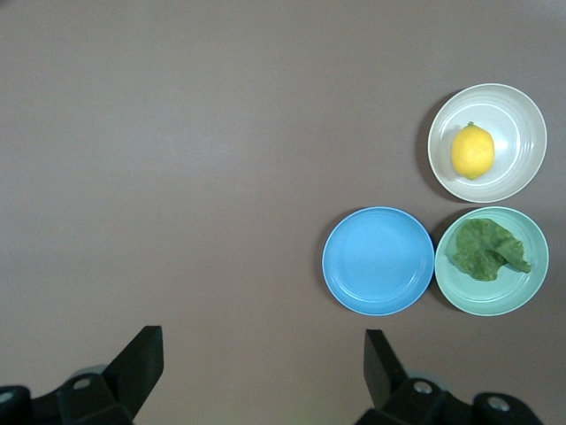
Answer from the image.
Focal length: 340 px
Prompt: A caption banner slides in from one edge of the photo. From which edge, bottom or top, must it come to cover the lettuce before the lemon?
Response: bottom

Prompt: Answer true or false: the beige plate at (523, 115) would be the shorter one if set beside the lemon.
Response: false

Prompt: Which side edge, right or left, would the lemon leave the frame through if it took the shortest horizontal path out?
Response: right

Prompt: Relative to the lettuce, is steering to the left a move toward or away from it?
Response: away from

